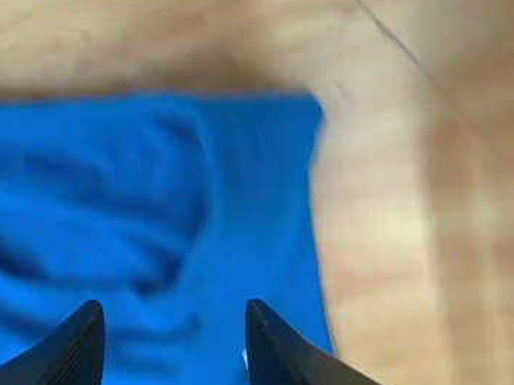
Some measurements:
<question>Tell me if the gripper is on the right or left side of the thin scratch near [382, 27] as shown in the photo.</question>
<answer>Left</answer>
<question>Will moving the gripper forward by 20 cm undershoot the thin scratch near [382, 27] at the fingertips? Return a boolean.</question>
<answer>False</answer>
